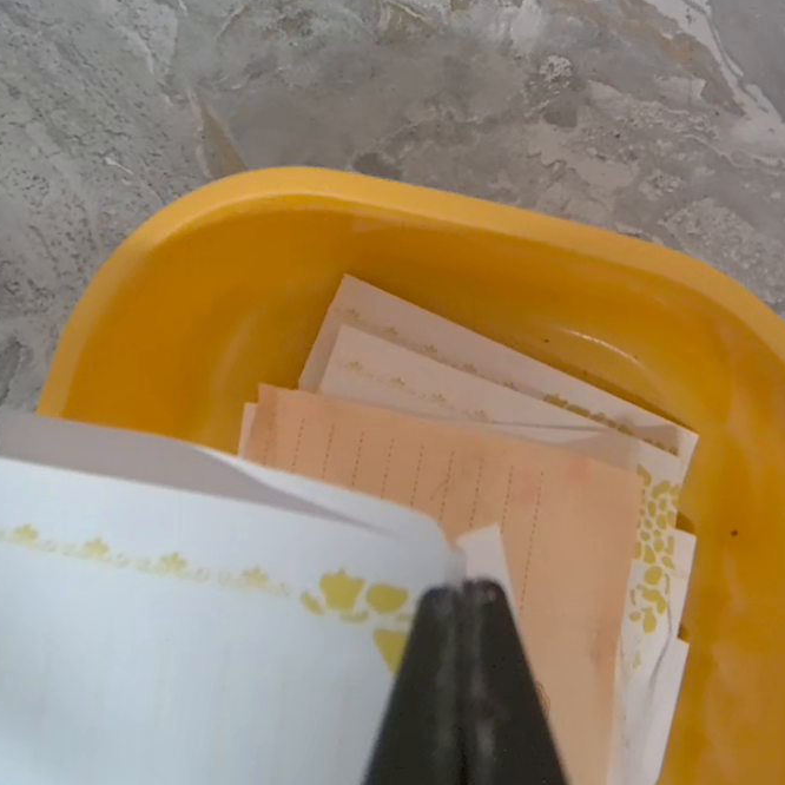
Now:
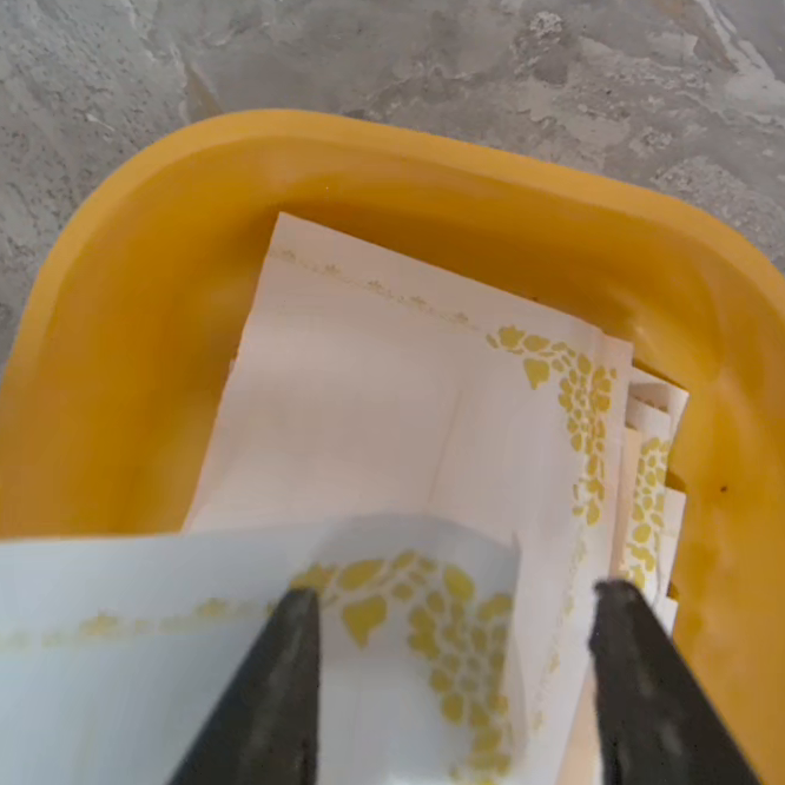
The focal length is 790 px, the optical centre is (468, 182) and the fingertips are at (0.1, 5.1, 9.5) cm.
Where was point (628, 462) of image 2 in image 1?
[639, 506]
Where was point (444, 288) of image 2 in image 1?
[456, 338]
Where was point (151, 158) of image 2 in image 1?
[176, 212]
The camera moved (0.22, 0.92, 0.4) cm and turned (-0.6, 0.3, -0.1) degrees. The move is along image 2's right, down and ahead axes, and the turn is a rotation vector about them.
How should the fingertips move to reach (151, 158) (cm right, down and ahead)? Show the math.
In image 1: (176, 212)
Lens distortion: small
Without the rotation = (176, 212) rotated by (0.6, -0.3, 0.1) degrees = (171, 203)
Parallax in y = 203 - 158 = 45 px
Pixels from centre = 203 - 182 = 21 px
Depth = (focal length * move down - pixels from centre * move ahead) / parallax = (790 * 0.92 - 21 * 0.4) / 45 = (726.8 - 8.4) / 45 = 718.4 / 45 = 16.0 cm
Right of the camera = (x - centre x) * depth / focal length = (151 - 468) * 16.0 / 790 = -6.4 cm
Down from the camera = (y - centre y) * depth / focal length = (158 - 182) * 16.0 / 790 = -0.5 cm
Offset = (right, down, depth) - fingertips = (-6.4, -0.5, 16.0) - (0.1, 5.1, 9.5) = (-6.5, -5.6, 6.5) cm
Is that point where the fingertips would close? no
